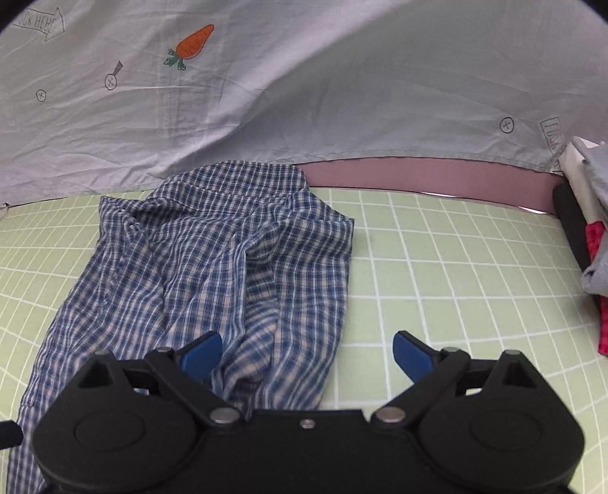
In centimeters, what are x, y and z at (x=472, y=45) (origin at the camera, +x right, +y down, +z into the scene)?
(21.4, -28.8, 24.2)

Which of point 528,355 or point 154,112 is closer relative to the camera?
point 528,355

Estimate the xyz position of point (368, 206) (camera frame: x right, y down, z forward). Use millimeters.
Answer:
(70, -68, 330)

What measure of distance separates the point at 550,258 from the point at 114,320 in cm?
49.9

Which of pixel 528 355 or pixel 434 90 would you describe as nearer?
pixel 528 355

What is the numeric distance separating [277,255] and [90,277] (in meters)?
0.194

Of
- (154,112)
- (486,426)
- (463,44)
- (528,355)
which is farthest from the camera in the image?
(154,112)

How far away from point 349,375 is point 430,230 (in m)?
0.197

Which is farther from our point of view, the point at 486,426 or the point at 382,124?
the point at 382,124

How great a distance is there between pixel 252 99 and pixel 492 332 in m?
0.364

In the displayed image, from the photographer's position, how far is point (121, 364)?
7.3 centimetres

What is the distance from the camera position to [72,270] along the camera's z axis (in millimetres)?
254

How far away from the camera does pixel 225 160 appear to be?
0.359 m

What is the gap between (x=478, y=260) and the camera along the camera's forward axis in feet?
0.895

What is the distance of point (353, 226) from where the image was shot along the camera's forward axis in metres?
0.280

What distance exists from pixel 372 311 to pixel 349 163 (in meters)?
0.227

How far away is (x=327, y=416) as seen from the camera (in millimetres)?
55

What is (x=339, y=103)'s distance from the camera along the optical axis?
32.5 cm

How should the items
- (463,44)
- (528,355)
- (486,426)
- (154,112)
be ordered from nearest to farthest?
(486,426), (528,355), (463,44), (154,112)

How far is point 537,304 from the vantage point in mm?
230

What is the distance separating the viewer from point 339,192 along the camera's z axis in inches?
13.74

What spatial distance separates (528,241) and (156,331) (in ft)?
1.415

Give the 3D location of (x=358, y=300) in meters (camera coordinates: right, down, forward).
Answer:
(0.042, 0.032, 0.239)
